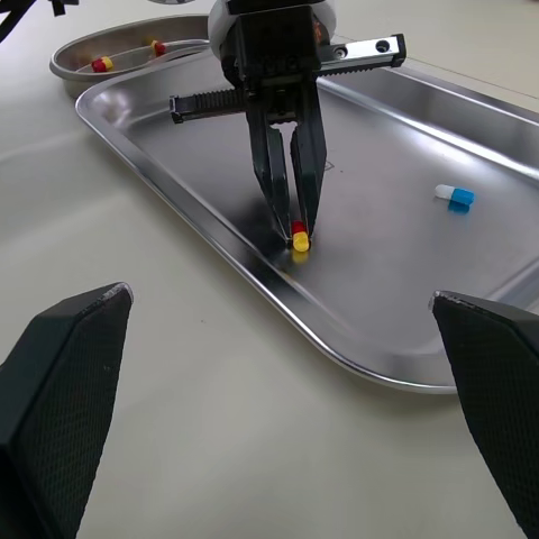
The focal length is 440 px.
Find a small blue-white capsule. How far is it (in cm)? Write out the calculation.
Location: (457, 195)
Opposite edges: (435, 189), (474, 199)
Span in the image = sqrt((474 - 435)^2 + (199 - 189)^2) = 40 px
Physical span ≈ 2.0 cm
Depth = focal length * physical span / span in the image = 440 * 2.0 / 40 = 22.0 cm
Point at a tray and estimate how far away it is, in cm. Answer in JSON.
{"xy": [408, 131], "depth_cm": 28.8}
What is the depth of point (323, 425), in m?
0.15
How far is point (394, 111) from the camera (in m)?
0.30
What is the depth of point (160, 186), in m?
0.22
